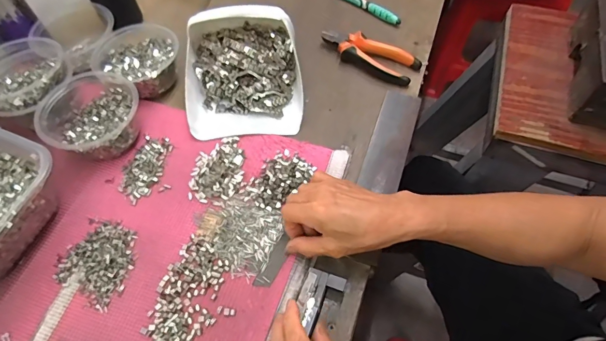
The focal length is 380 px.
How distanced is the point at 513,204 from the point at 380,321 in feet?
2.400

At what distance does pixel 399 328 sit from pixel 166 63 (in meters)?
0.877

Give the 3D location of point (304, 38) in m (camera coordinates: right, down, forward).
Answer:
(0.002, -0.206, 0.585)

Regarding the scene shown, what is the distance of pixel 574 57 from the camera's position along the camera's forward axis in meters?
0.596

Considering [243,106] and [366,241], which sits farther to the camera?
[243,106]

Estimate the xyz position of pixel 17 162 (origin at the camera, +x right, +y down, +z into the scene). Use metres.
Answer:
(-0.330, -0.010, 0.435)

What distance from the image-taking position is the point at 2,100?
17.70 inches

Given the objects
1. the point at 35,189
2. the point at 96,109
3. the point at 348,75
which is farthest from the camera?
the point at 348,75

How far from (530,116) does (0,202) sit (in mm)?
678

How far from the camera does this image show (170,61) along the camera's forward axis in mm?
513

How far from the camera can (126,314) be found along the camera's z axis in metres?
0.382

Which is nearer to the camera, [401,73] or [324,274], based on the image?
[324,274]

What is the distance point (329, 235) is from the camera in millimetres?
361

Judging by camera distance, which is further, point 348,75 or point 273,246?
point 348,75

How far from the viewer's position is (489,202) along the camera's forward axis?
0.380m

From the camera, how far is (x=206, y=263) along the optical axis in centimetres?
40.3

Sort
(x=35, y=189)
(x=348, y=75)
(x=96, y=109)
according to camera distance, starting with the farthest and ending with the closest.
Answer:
(x=348, y=75)
(x=96, y=109)
(x=35, y=189)

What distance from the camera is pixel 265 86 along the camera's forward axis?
508 millimetres

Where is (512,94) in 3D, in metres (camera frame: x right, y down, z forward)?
(0.317, -0.115, 0.567)

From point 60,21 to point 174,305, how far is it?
491 mm

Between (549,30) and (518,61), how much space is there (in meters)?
0.106

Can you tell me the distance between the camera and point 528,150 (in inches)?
21.60

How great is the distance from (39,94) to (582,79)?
713 mm
